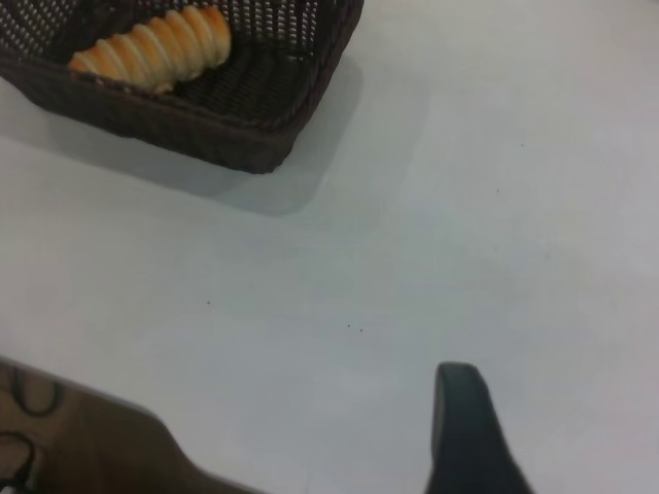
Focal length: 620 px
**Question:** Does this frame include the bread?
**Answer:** Yes.

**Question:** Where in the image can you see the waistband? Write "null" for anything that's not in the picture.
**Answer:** null

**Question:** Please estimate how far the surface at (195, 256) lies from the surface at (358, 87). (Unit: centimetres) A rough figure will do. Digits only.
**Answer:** 23

